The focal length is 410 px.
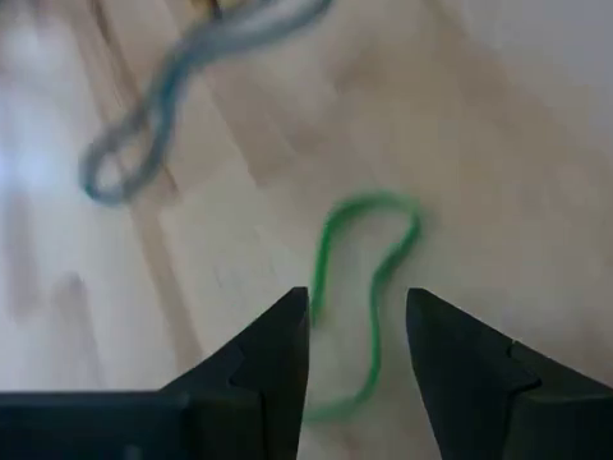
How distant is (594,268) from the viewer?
10.1 centimetres

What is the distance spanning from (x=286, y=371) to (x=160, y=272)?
0.342 ft

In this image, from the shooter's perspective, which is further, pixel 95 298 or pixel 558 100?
pixel 95 298

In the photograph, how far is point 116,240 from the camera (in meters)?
0.177

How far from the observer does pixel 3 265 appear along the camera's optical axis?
20.5 cm

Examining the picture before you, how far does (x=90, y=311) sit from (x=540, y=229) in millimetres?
167

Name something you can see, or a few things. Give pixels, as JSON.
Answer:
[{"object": "green rubber band", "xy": [374, 314]}]

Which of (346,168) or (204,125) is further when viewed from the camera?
(204,125)

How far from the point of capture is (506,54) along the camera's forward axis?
13.0cm

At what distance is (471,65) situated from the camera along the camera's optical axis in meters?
0.134

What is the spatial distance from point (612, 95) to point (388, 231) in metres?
0.073

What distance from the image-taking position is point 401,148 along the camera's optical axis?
0.444ft

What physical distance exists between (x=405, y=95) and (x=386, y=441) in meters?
0.109

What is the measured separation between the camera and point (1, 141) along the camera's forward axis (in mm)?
246

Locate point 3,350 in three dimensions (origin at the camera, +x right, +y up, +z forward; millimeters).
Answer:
(-133, -53, 185)

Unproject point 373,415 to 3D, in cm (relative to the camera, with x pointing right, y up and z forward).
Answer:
(1.8, -5.1, 11.2)

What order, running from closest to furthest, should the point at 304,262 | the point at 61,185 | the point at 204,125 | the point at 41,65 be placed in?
the point at 304,262 < the point at 204,125 < the point at 61,185 < the point at 41,65

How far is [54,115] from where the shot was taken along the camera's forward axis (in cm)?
23.2
